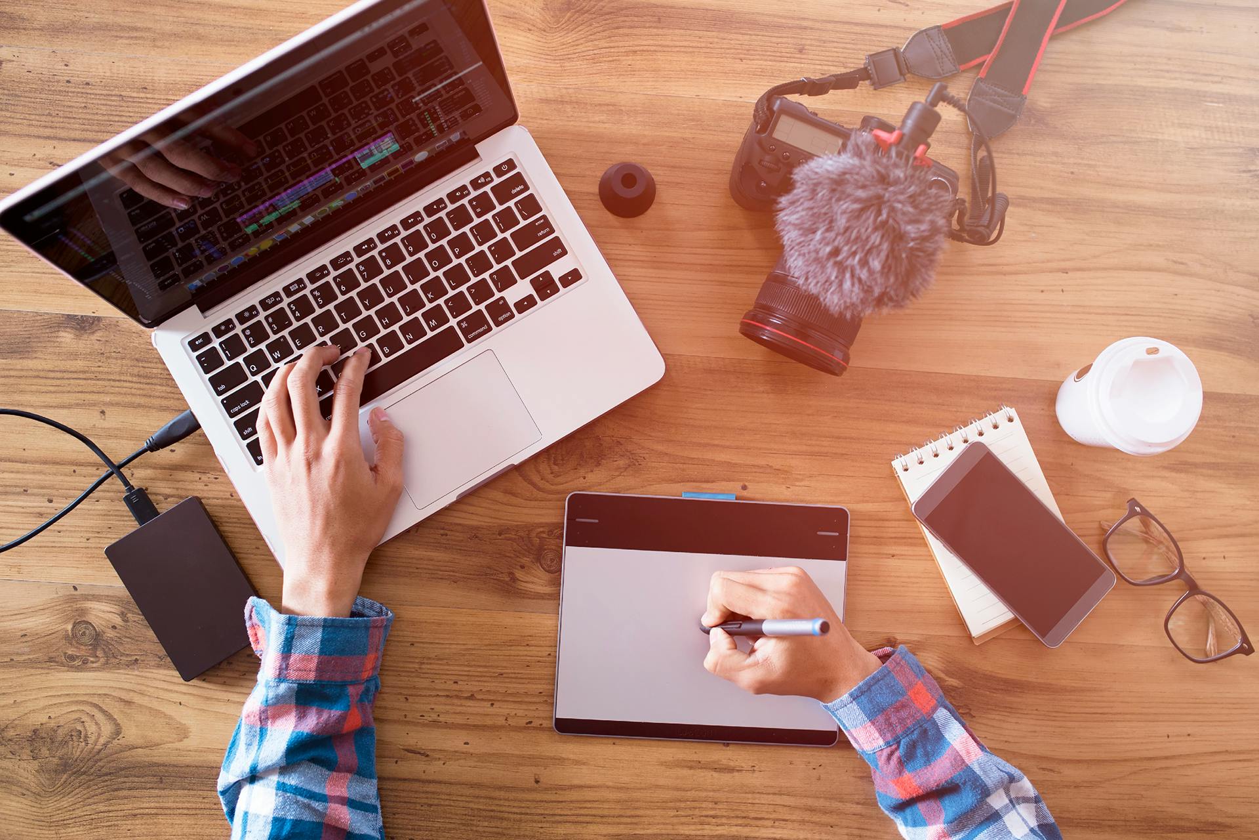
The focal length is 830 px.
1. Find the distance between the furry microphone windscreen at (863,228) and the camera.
0.478 metres.
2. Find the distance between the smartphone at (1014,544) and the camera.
0.621 metres.
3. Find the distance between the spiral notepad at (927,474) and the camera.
0.628 metres.
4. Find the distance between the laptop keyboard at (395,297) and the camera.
0.591 metres.
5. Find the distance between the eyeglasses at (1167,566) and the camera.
0.646 metres.
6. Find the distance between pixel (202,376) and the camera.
0.586 metres.
